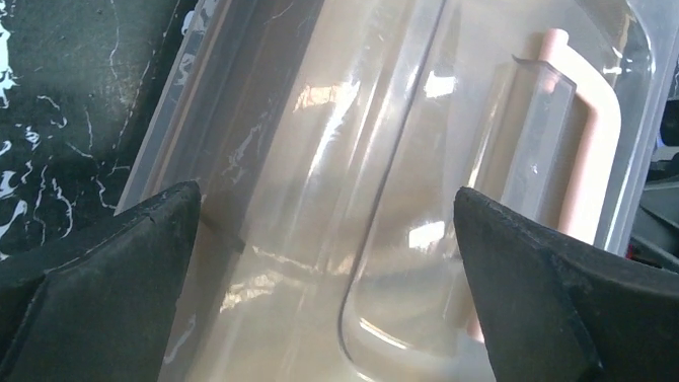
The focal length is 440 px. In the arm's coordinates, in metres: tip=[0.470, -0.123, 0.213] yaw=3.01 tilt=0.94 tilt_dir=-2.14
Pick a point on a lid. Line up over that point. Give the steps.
Lid: pixel (368, 93)
Going straight down, the gripper lands at: (325, 195)
Offset right in the picture ≈ 0.006 m
Offset up in the picture ≈ 0.033 m
Picture right, in the arm's axes = (cos(yaw), sin(yaw)) = (cos(3.01), sin(3.01)) = (-0.991, 0.131)
Picture up, in the arm's axes = (-sin(yaw), cos(yaw)) = (-0.131, -0.991)
Move = offset right * picture right + offset up * picture up = 0.006 * (-0.991, 0.131) + 0.033 * (-0.131, -0.991) = (-0.010, -0.032) m
New position = tip + move = (0.470, -0.123) + (-0.010, -0.032) = (0.460, -0.155) m
Distance to move = sqrt((-0.010)^2 + (-0.032)^2) = 0.034 m
Lined up already (within 0.02 m)? 0.034 >= 0.02, so no
